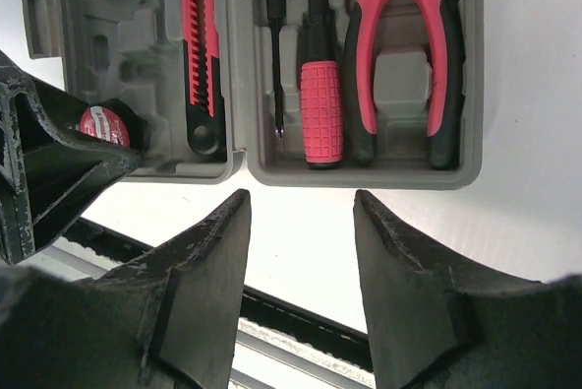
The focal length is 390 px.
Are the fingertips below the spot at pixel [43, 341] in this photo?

No.

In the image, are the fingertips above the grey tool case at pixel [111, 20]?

No.

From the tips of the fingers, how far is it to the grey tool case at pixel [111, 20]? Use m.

0.192 m.

